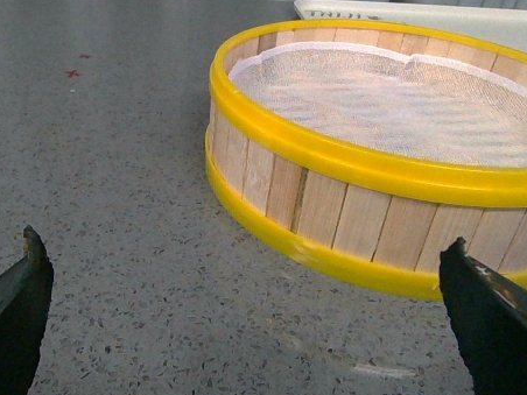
What's the forward offset of the yellow-rimmed wooden steamer basket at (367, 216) from the fingertips along the tool axis?
(A) 81 millimeters
(B) 143 millimeters
(C) 253 millimeters
(D) 46 millimeters
(A)
how far left or right do the fingers have to go to be in line with the yellow-rimmed wooden steamer basket
(A) right by 61 millimeters
(B) left by 61 millimeters
(A)
